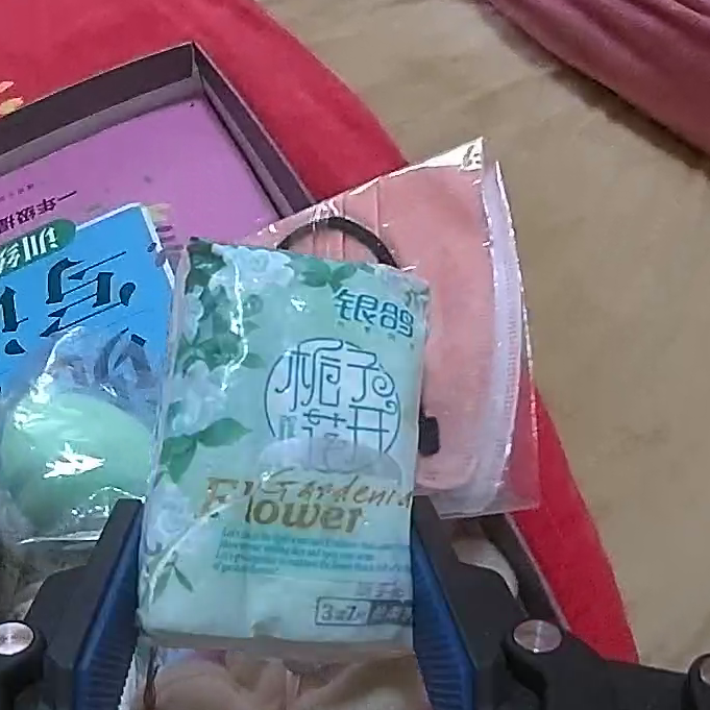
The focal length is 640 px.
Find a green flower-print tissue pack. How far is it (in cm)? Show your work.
Position in the image: (291, 402)
Edge pixels: (160, 441), (415, 462)
Apparent size = sqrt((415 - 160)**2 + (462 - 441)**2) = 256 px
Physical size ~ 4.3 cm
Depth = focal length * physical size / apparent size = 640 * 4.3 / 256 = 10.8 cm
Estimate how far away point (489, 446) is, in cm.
14.3
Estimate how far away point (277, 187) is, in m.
0.24
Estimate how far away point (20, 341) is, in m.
0.23
